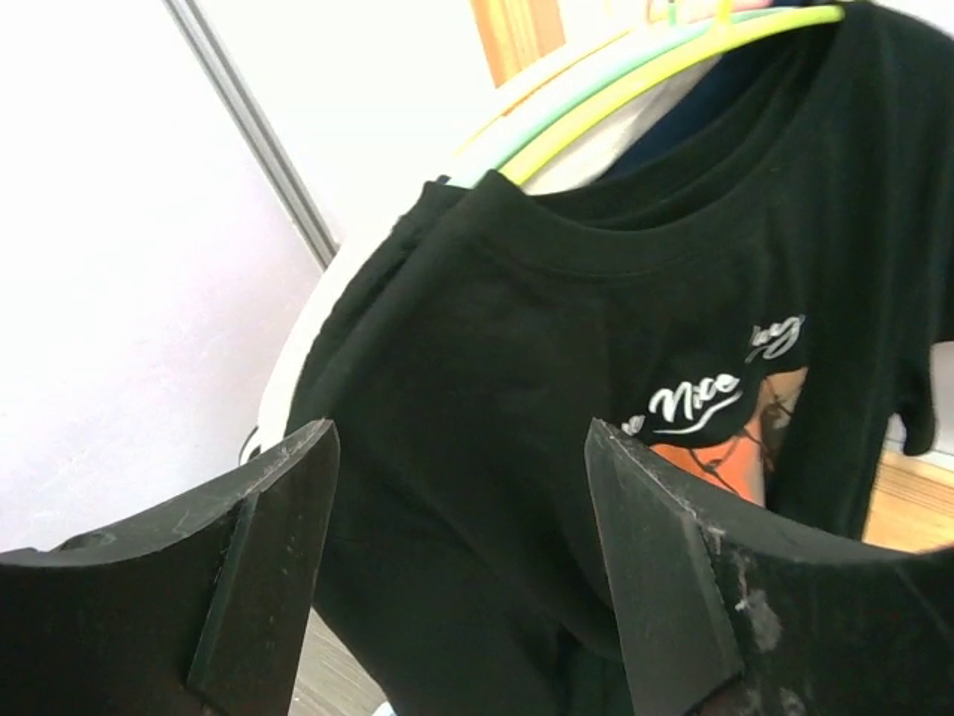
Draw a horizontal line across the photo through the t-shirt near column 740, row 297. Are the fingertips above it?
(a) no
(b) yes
(a) no
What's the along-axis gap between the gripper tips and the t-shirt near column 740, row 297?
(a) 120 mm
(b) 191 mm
(a) 120 mm
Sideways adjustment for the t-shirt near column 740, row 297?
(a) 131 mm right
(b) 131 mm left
(a) 131 mm right
